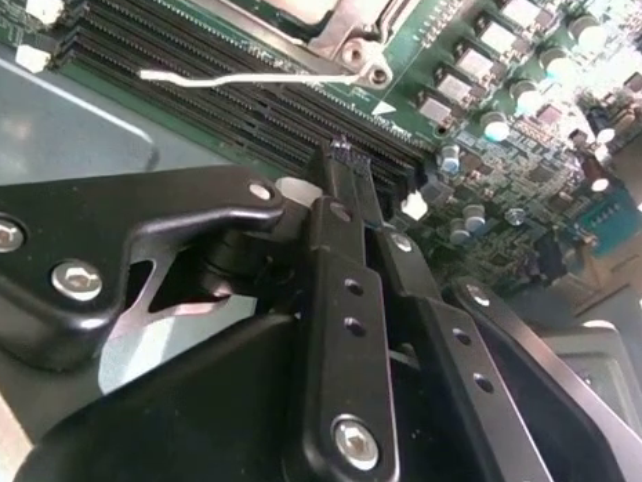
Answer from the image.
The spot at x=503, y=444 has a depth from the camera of 7.4 cm.
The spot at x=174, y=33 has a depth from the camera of 17.9 cm.
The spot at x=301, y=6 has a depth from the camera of 16.3 cm.
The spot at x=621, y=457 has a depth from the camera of 8.9 cm.
